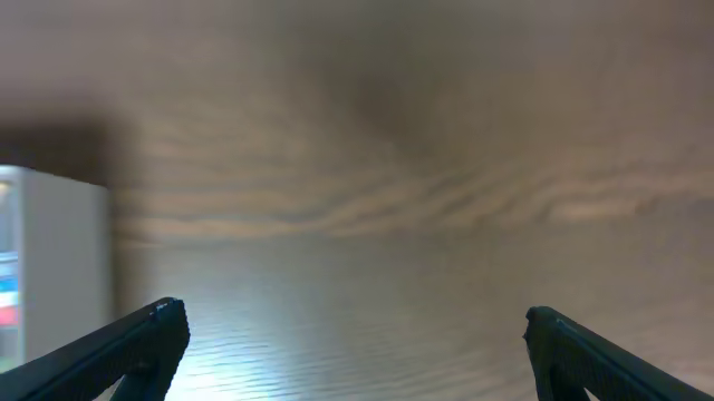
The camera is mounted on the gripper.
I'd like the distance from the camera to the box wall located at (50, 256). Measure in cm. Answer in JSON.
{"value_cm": 24.3}

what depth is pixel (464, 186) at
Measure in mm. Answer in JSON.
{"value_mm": 354}

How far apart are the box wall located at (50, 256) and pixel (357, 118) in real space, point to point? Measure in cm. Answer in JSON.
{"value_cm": 26.1}

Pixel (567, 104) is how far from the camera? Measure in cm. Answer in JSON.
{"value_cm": 38.0}

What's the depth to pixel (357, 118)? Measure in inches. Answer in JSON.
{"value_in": 13.7}

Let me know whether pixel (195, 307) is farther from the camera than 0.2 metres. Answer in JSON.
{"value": true}

